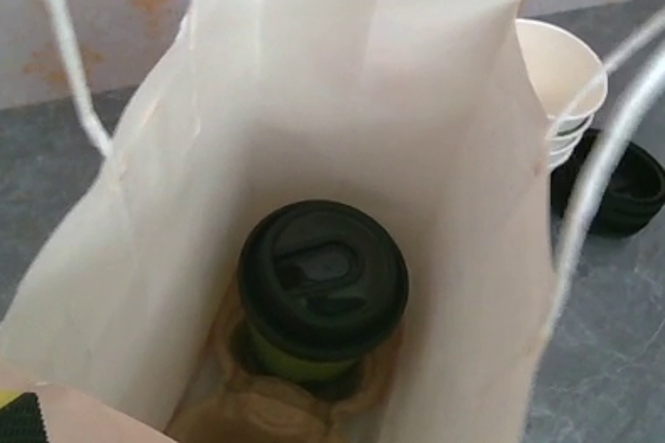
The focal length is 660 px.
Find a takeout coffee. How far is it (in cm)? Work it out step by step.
Pixel: (322, 288)
Endpoints: (242, 301), (407, 277)
Apparent span = sqrt((407 - 242)^2 + (301 - 277)^2) = 167 px
Actual span ≈ 8.3 cm
Depth = focal length * actual span / apparent span = 660 * 8.3 / 167 = 32.8 cm
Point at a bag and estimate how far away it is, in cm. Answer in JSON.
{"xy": [379, 95], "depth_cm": 30.0}
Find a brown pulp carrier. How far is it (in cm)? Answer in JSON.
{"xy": [265, 423], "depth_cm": 35.5}
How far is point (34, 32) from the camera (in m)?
0.484
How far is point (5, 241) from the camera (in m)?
0.454
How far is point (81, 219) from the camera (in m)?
0.182
